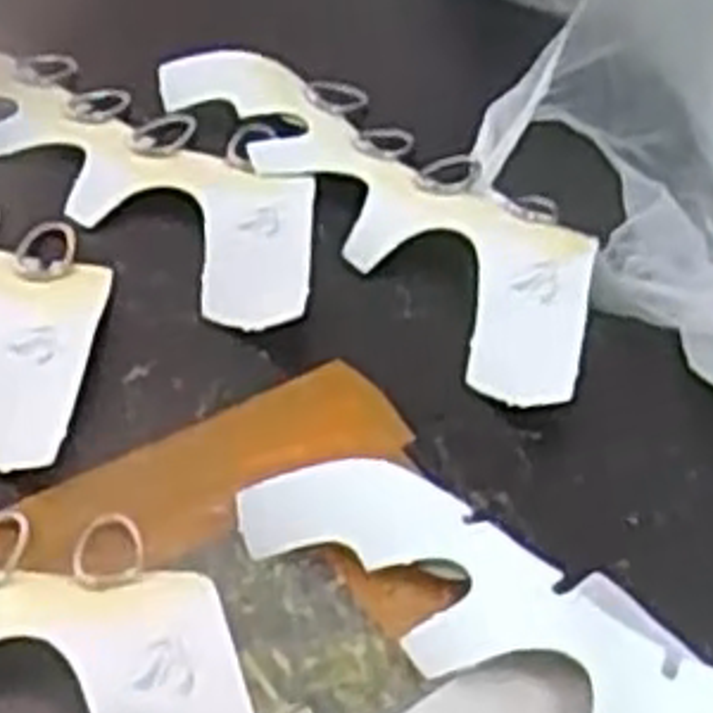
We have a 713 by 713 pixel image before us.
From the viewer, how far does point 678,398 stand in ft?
1.54

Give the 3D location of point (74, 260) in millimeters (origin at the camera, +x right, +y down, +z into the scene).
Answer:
(-101, -35, 515)

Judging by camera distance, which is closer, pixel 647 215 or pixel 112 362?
pixel 112 362

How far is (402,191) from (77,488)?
6.87 inches

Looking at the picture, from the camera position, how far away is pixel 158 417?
457 millimetres

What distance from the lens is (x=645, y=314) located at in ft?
1.61

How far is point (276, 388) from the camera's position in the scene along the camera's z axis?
46.7 cm

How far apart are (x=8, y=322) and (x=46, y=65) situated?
0.16m

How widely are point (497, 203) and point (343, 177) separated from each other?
60 mm

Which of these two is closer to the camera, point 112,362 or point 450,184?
point 112,362

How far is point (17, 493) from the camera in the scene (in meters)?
0.43

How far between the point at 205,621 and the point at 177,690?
18 mm

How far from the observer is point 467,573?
0.40 metres

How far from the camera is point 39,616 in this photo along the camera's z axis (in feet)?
1.27

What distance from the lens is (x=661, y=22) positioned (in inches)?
22.02

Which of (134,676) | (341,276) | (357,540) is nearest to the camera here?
(134,676)

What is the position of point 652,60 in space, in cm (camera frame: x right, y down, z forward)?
(11.7, -11.7, 56.6)

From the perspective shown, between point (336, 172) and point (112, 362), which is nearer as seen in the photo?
point (112, 362)

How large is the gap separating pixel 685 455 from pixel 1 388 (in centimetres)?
21.3

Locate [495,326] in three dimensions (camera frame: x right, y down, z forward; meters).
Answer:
(0.046, -0.010, 0.480)

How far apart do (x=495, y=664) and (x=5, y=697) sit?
5.00 inches

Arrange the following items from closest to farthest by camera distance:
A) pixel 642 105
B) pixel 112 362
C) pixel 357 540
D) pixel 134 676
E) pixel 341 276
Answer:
1. pixel 134 676
2. pixel 357 540
3. pixel 112 362
4. pixel 341 276
5. pixel 642 105

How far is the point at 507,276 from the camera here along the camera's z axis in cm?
49.1
